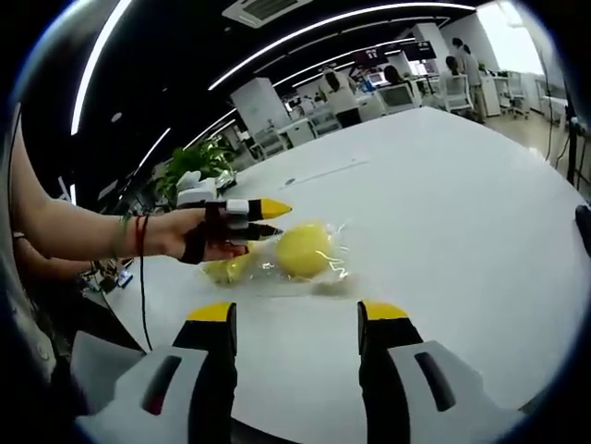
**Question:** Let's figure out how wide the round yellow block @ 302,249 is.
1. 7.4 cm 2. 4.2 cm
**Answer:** 1

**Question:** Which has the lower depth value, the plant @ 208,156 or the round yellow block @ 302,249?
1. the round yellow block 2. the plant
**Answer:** 1

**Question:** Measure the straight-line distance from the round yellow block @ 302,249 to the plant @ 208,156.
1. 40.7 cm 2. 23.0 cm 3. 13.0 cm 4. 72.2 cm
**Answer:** 4

